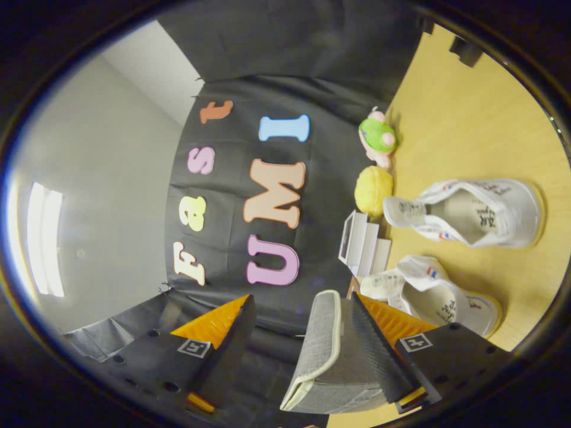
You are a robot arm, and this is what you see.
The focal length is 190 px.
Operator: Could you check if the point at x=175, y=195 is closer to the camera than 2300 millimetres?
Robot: Yes.
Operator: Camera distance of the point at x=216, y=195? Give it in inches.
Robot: 43.6 inches.
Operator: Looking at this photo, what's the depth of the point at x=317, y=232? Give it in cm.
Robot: 97.4 centimetres.
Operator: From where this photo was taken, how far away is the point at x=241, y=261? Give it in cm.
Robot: 106.4 centimetres.
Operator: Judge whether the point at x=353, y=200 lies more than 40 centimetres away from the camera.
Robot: Yes.
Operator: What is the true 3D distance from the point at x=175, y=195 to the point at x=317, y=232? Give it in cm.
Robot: 100.0 centimetres.
